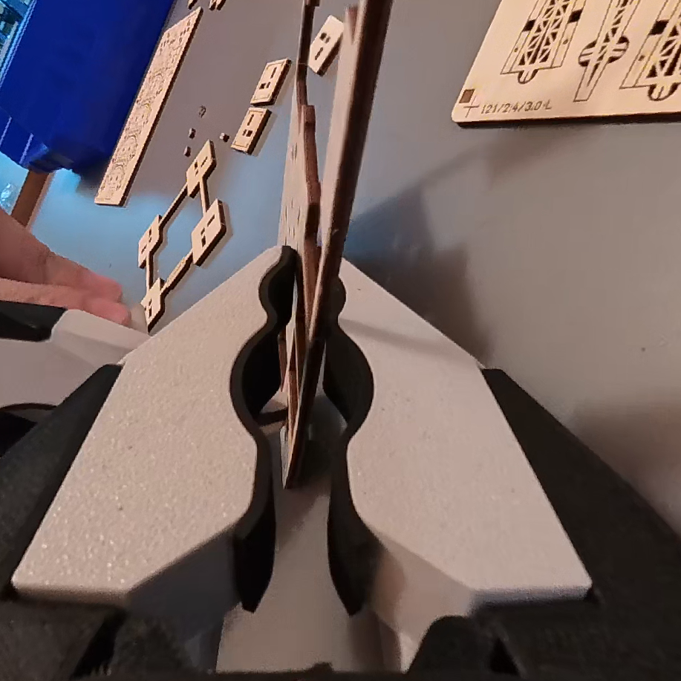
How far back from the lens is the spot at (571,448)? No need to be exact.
I'd say 0.08 metres.
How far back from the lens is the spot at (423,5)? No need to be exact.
I'd say 0.21 metres.
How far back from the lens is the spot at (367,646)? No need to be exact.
I'd say 0.14 metres.
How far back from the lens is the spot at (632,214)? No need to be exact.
I'd say 0.12 metres.
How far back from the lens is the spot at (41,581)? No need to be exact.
I'd say 0.06 metres.
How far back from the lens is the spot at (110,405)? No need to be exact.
I'd say 0.09 metres.
